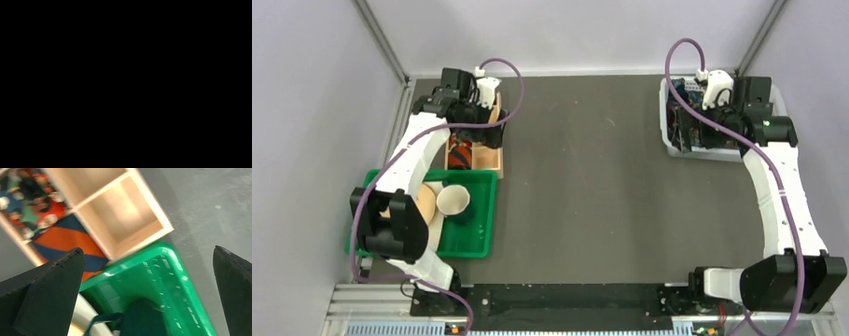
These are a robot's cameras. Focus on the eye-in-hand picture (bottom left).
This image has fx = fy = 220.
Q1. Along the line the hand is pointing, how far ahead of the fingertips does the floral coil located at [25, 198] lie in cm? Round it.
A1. It's 7 cm.

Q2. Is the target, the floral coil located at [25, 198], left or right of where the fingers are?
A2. Left.

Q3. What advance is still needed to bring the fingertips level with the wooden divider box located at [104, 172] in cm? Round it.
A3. About 15 cm, forward only.

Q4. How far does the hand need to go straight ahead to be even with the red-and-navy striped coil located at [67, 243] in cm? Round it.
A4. About 5 cm, forward only.

